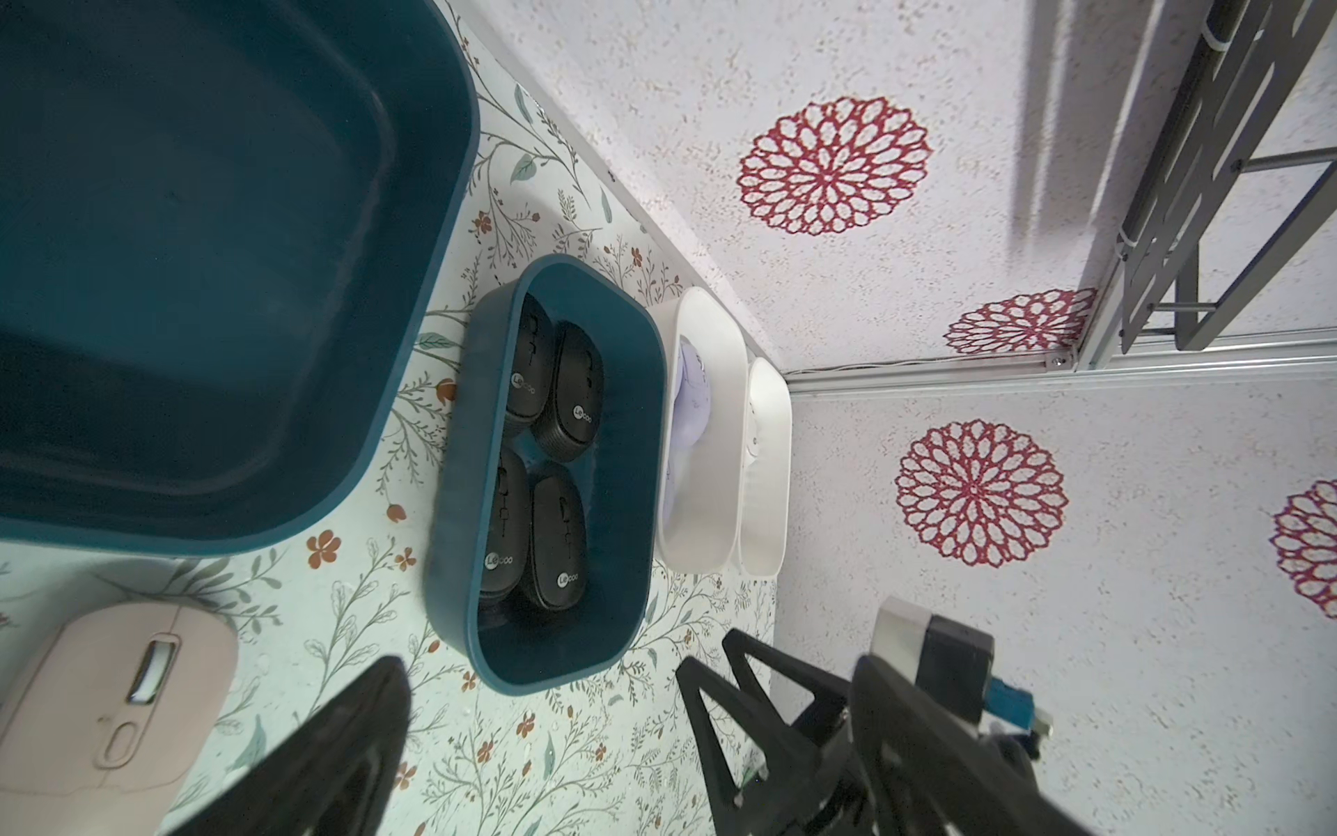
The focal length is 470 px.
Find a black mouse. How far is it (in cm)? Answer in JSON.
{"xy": [568, 422], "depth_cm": 34.5}
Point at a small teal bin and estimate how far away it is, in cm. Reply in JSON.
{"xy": [526, 654], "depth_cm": 30.5}
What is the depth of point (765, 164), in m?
0.453
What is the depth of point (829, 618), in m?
0.791
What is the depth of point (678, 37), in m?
0.353
